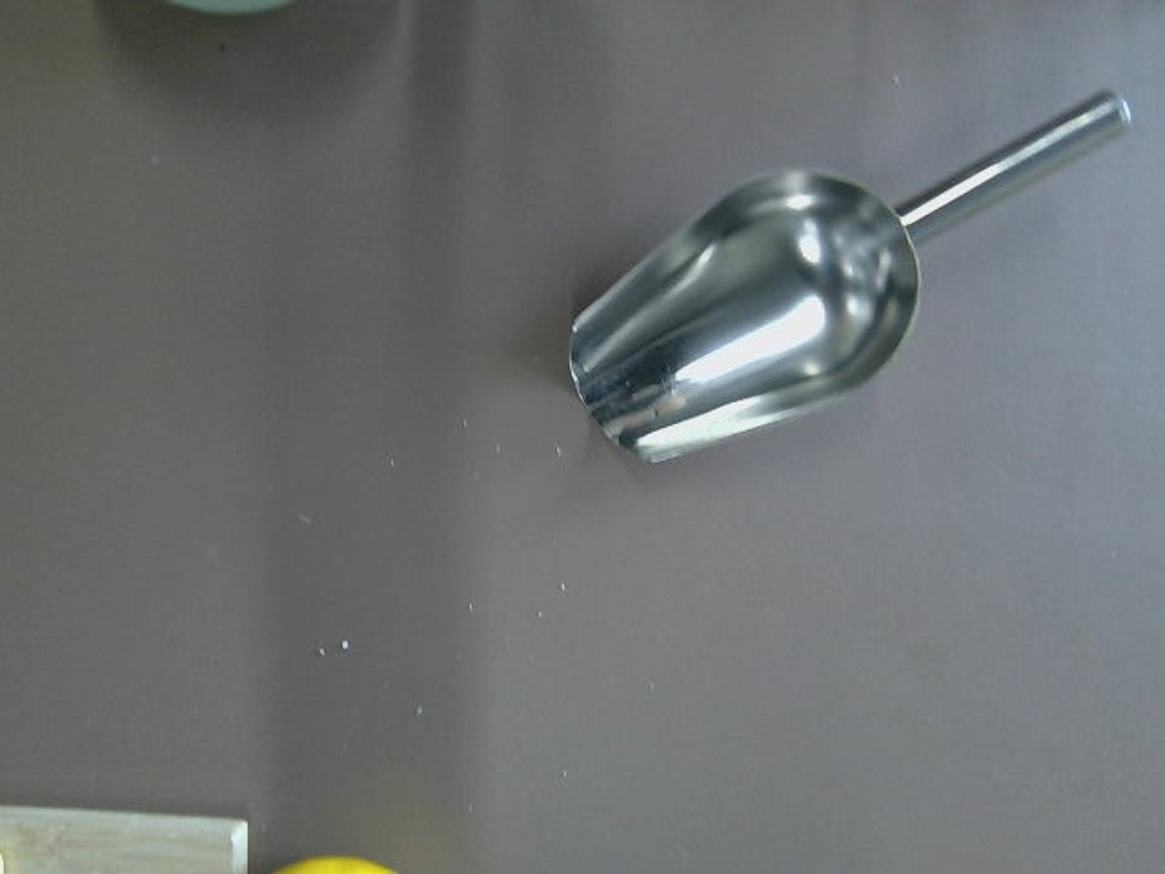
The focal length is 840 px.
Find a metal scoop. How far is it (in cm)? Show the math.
Location: (787, 263)
Edge pixels: (795, 171), (907, 326)
Size in pixels = sqrt((907 - 795)**2 + (326 - 171)**2) = 191 px
Actual size ~ 7.9 cm
Depth = focal length * actual size / size in pixels = 840 * 7.9 / 191 = 34.7 cm
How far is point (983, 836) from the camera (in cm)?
39.6
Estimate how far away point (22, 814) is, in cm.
37.9
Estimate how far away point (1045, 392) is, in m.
0.382
